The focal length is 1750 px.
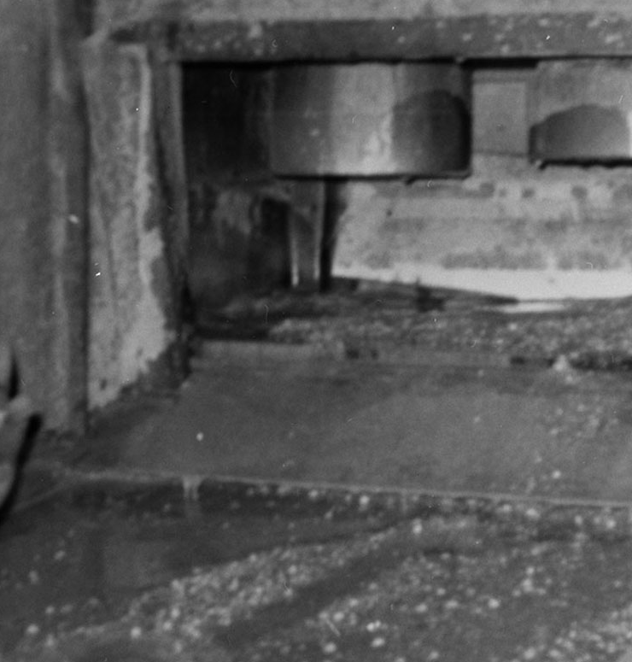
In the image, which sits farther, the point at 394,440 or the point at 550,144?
the point at 550,144

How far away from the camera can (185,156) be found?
324 cm

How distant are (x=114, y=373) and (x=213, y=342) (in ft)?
0.61

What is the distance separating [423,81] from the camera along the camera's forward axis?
3.45m

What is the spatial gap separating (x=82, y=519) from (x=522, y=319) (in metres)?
1.07

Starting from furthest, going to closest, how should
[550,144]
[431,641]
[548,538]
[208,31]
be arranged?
1. [550,144]
2. [208,31]
3. [548,538]
4. [431,641]

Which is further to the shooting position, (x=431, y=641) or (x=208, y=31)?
(x=208, y=31)

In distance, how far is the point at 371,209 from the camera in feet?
12.9

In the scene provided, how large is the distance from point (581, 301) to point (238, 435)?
103 centimetres

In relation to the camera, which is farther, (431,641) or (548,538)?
(548,538)

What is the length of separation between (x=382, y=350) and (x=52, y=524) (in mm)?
715

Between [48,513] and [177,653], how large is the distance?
0.70m

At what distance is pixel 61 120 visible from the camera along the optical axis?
309 centimetres

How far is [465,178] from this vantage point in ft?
12.5

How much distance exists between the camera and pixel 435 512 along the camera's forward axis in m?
2.68

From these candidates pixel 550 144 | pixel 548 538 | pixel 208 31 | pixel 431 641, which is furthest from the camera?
pixel 550 144

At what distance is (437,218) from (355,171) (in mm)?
488

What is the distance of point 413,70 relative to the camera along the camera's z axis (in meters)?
3.43

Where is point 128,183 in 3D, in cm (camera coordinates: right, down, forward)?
(-33, -26, 310)

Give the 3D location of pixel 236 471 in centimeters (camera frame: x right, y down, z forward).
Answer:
(-13, 23, 288)

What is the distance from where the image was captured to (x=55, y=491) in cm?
289

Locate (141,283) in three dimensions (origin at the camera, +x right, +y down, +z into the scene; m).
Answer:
(-0.31, -0.09, 3.12)

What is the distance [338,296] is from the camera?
3.65 metres
